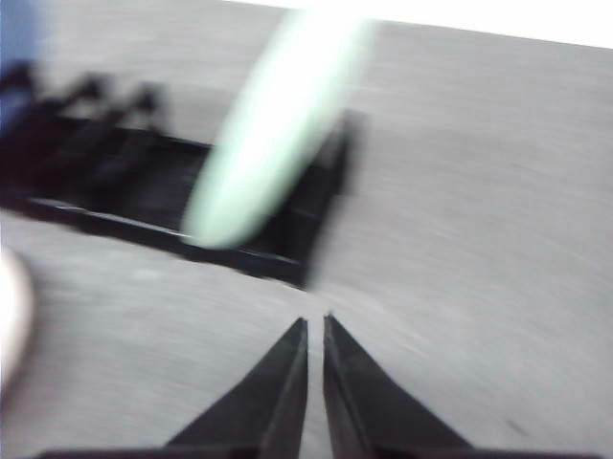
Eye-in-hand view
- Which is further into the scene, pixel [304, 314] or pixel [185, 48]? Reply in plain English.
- Pixel [185, 48].
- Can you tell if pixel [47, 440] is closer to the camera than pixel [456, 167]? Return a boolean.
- True
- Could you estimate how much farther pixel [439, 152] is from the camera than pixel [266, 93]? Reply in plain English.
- Estimated 226 mm.
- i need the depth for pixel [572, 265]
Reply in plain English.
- Roughly 327 mm.
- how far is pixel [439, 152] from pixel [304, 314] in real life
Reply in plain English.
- They're about 221 mm apart.
